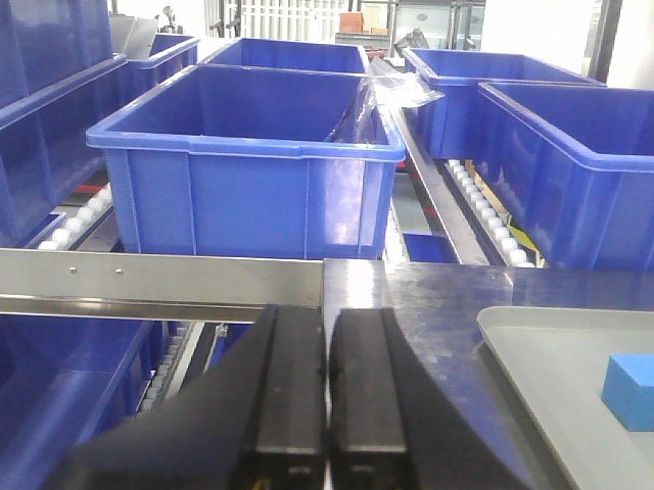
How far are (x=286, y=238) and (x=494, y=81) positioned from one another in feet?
1.95

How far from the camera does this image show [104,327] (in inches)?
46.43

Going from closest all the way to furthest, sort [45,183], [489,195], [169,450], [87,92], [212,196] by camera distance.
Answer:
1. [169,450]
2. [212,196]
3. [45,183]
4. [87,92]
5. [489,195]

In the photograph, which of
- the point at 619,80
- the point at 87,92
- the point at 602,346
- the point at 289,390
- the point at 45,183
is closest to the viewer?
the point at 289,390

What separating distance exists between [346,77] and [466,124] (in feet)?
0.86

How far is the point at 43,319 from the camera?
1.16 m

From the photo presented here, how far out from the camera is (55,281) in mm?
632

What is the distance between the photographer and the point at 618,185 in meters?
0.57

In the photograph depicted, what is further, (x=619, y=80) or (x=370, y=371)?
(x=619, y=80)

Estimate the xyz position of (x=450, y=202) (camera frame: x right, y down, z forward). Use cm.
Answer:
(20.7, -3.0, 78.5)

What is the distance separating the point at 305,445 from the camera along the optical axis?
0.07 metres

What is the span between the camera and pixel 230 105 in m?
0.98

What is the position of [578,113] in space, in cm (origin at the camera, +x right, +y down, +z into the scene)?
(49.9, -20.5, 97.3)

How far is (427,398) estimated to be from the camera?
8.5 cm

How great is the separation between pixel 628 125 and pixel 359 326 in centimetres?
107.3

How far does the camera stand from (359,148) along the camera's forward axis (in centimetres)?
55.3

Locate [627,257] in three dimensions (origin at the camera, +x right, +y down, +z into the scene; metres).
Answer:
(0.370, 0.043, 0.609)

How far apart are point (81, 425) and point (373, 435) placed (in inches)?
45.40

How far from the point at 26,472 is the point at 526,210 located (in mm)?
962

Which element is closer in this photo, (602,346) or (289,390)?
(289,390)

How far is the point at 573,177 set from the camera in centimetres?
59.6

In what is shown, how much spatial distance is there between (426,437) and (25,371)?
1355mm
